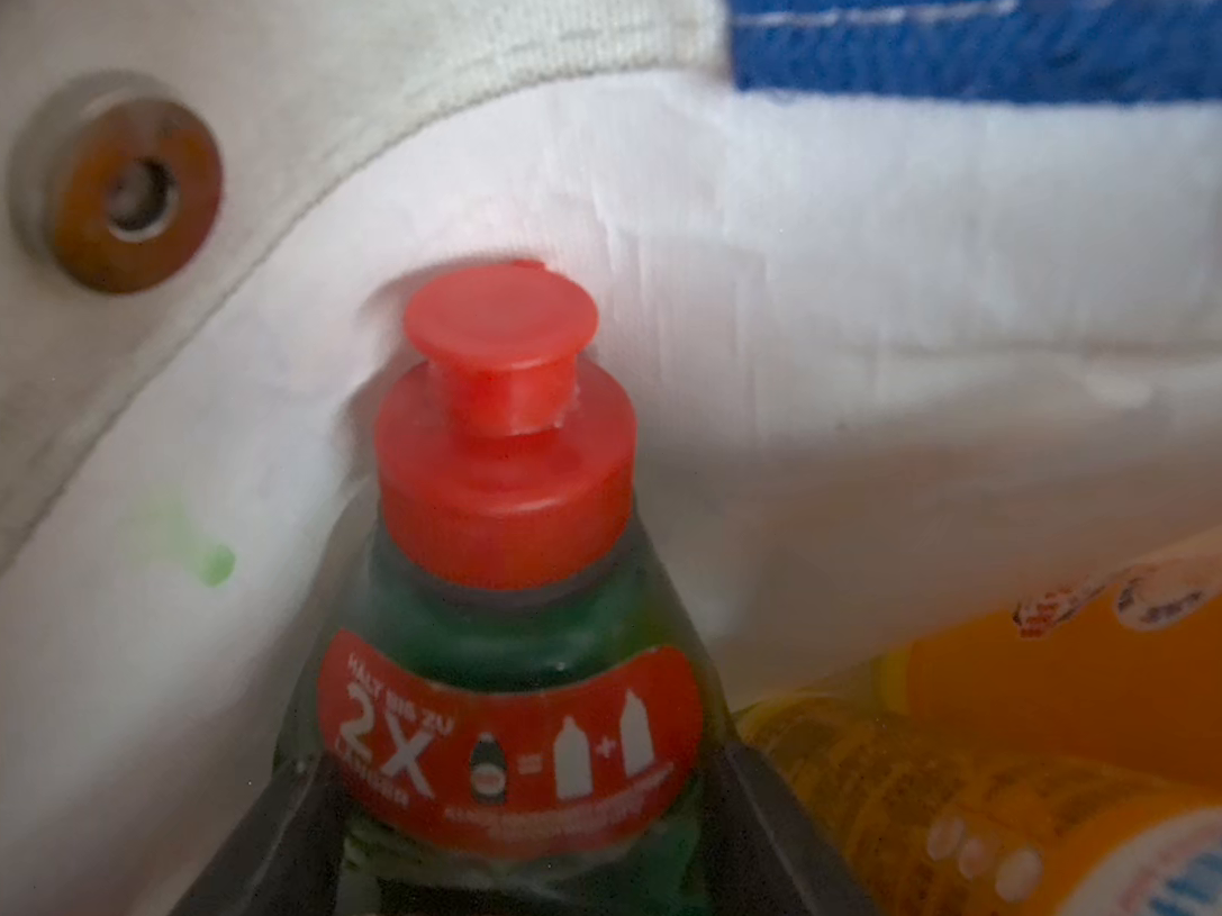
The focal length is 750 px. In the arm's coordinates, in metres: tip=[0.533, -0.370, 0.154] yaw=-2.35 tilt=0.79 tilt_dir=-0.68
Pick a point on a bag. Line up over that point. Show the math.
Bag: at (1011, 78)
Where the gripper would land: (512, 797)
Error right in the picture: about 0.048 m
Error up in the picture: about 0.060 m
Picture right, in the arm's axes = (cos(yaw), sin(yaw)) = (cos(-2.35), sin(-2.35)) = (-0.703, -0.711)
Picture up, in the arm's axes = (-sin(yaw), cos(yaw)) = (0.711, -0.703)
Move = error right * picture right + error up * picture up = 0.048 * (-0.703, -0.711) + 0.060 * (0.711, -0.703) = (0.009, -0.076) m
Target = tip + move = (0.533, -0.370) + (0.009, -0.076) = (0.542, -0.446) m
Distance to move = sqrt(0.009^2 + (-0.076)^2) = 0.077 m
Lined up before the move (within 0.02 m)? 0.077 >= 0.02, so no
